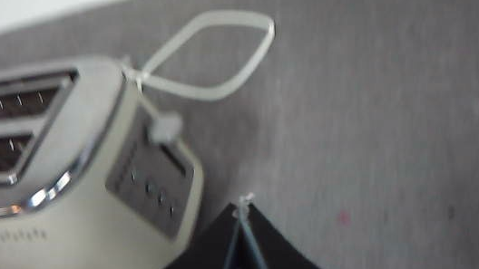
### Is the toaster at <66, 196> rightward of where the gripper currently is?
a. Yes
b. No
b.

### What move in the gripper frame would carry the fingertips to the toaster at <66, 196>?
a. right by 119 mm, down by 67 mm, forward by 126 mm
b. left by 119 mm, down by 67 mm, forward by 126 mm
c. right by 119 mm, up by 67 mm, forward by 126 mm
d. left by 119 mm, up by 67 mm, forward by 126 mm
b.

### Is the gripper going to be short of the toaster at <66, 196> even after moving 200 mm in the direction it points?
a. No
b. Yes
a.

